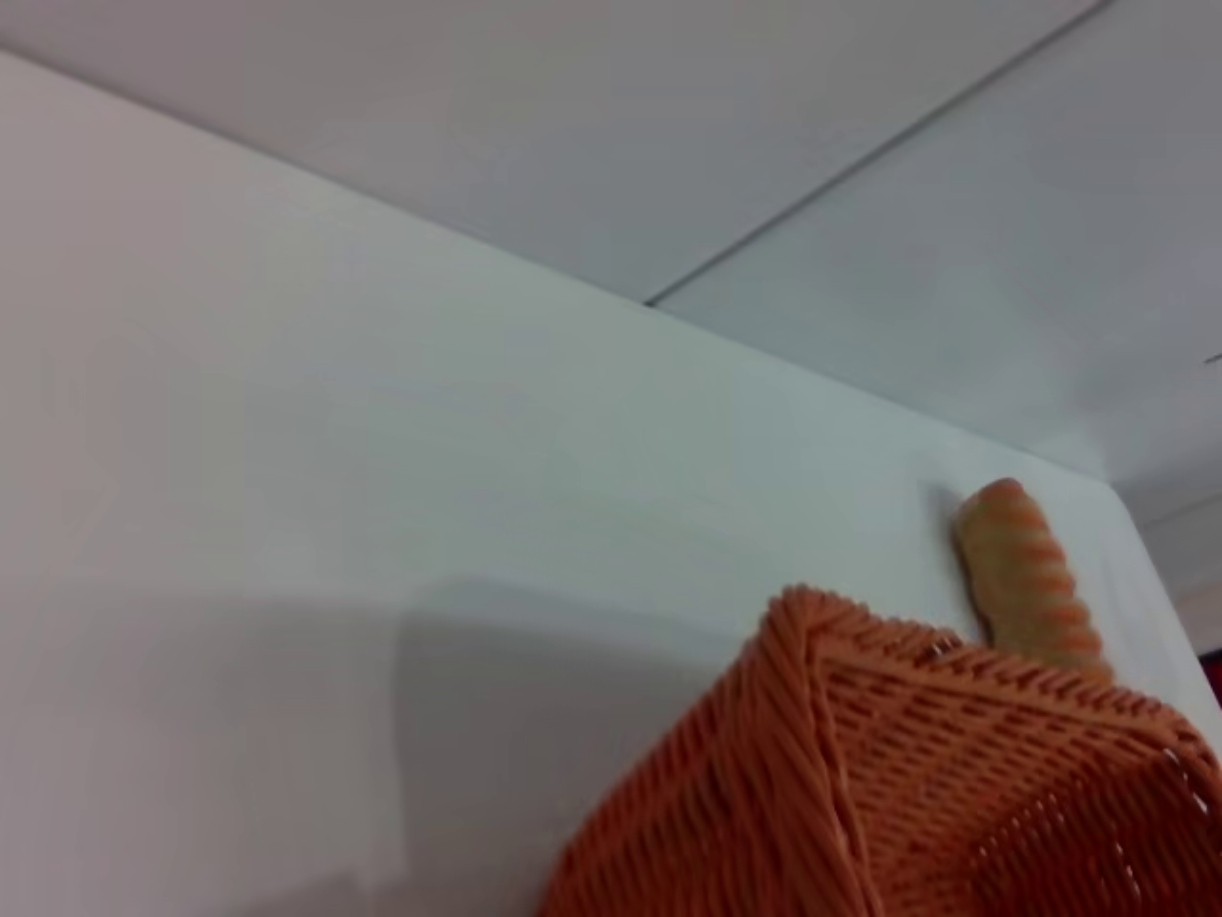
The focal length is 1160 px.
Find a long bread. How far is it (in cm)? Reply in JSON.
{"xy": [1030, 575], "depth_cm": 55.2}
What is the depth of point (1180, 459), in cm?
86.7
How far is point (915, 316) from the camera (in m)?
0.522
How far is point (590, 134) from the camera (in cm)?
34.8
